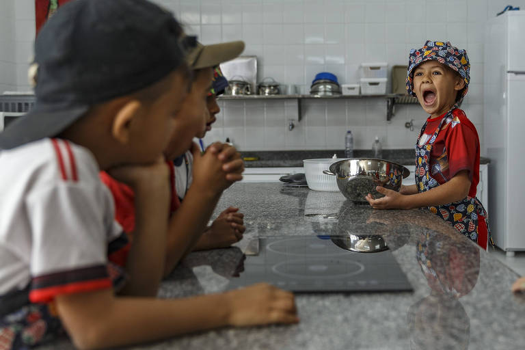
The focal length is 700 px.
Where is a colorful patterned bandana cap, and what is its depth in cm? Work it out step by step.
Pixel: (441, 57)
Endpoints: (409, 60), (469, 63)
Apparent span = √((469 - 409)² + (63 - 60)²) = 60 px
Real span ≈ 22.1 cm
Distance from the camera = focal length · real span / apparent span = 700 · 22.1 / 60 = 257.8 cm
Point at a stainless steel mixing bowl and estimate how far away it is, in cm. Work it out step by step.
Pixel: (366, 176)
Endpoints: (323, 172), (409, 173)
Apparent span = √((409 - 323)² + (173 - 172)²) = 86 px
Real span ≈ 27.4 cm
Distance from the camera = focal length · real span / apparent span = 700 · 27.4 / 86 = 223.0 cm
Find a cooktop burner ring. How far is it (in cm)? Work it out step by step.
Pixel: (318, 268)
Endpoints: (271, 268), (364, 268)
Apparent span = 364 - 271 = 93 px
Real span ≈ 19.7 cm
Distance from the camera = focal length · real span / apparent span = 700 · 19.7 / 93 = 148.3 cm
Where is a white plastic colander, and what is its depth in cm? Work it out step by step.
Pixel: (318, 176)
Endpoints: (311, 159), (331, 191)
Apparent span = √((331 - 311)² + (191 - 159)²) = 38 px
Real span ≈ 14.3 cm
Distance from the camera = focal length · real span / apparent span = 700 · 14.3 / 38 = 263.4 cm
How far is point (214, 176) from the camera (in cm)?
152.5
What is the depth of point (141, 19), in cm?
120.5
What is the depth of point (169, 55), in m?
1.229
